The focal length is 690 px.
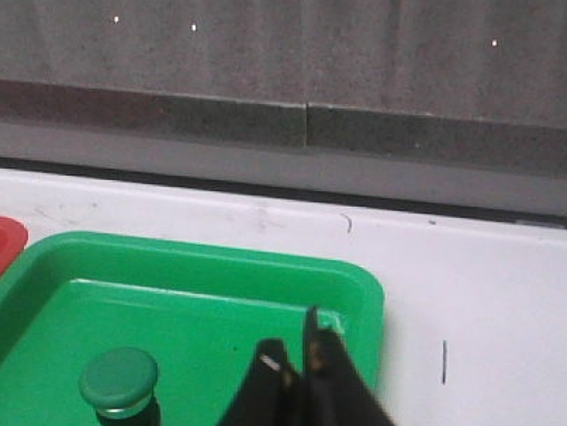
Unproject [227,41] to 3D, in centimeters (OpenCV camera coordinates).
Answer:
(-5.4, -16.6, 66.6)

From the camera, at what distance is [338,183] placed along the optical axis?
602mm

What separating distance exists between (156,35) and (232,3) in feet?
0.390

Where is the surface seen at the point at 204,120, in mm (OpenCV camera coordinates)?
(-66, -78, 580)

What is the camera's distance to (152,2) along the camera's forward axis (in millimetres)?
761

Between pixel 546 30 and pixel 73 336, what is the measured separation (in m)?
0.528

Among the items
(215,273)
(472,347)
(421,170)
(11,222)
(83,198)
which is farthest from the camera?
(83,198)

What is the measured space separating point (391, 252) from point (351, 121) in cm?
10.9

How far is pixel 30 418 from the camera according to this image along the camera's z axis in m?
0.413

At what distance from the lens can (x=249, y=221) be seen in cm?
58.7

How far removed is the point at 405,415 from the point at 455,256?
165mm

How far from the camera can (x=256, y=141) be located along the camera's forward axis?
1.906ft

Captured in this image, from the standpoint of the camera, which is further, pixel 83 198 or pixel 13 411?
pixel 83 198

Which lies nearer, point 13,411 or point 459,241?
point 13,411

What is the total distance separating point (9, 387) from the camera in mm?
432

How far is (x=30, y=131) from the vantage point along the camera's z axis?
0.636m

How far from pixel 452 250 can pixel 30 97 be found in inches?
15.02

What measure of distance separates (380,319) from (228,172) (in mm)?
231

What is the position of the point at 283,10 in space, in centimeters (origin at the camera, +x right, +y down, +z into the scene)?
(0.0, -21.8, 74.2)

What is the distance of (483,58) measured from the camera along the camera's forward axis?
62.9cm

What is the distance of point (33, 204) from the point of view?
0.612 m

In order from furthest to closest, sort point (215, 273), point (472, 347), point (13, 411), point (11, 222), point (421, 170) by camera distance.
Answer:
point (421, 170) > point (11, 222) > point (215, 273) > point (472, 347) > point (13, 411)

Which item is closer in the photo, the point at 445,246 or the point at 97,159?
the point at 445,246
